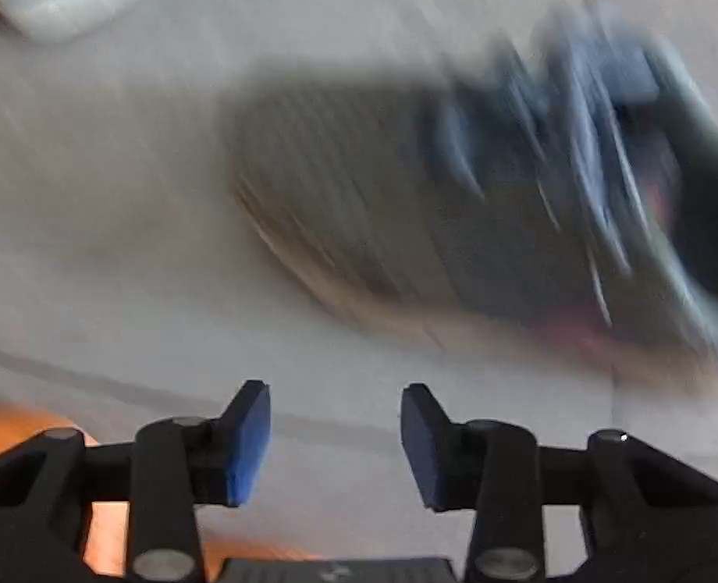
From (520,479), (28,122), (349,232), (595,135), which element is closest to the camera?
(520,479)

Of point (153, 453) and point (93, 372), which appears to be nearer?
point (153, 453)

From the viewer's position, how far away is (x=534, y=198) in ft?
0.518

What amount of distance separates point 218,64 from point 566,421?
0.757 feet

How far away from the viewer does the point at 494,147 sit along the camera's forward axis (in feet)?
0.541

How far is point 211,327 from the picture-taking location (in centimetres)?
21.9

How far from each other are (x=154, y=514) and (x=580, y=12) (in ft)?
1.051

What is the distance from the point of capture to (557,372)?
0.683 ft

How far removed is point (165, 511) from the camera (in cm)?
6.7

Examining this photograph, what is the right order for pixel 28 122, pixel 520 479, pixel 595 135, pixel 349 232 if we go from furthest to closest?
pixel 28 122 > pixel 349 232 > pixel 595 135 > pixel 520 479

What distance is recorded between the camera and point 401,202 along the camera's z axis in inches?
7.21

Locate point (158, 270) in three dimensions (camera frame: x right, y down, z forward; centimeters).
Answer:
(-8.2, -0.8, 22.9)

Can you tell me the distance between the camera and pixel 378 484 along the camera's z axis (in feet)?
0.643

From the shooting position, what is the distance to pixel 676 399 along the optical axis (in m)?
0.202

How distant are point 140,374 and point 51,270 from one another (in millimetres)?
67

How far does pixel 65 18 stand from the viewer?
0.285 meters

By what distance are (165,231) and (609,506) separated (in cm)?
21.0

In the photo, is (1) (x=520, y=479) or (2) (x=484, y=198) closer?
(1) (x=520, y=479)

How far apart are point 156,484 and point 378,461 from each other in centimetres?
13.5

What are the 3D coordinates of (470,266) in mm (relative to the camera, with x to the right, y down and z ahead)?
(34, -7, 177)

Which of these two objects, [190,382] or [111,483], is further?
[190,382]

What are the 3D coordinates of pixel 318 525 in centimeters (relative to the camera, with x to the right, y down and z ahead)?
(-1.4, 8.1, 19.1)

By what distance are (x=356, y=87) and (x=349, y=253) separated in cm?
6.3
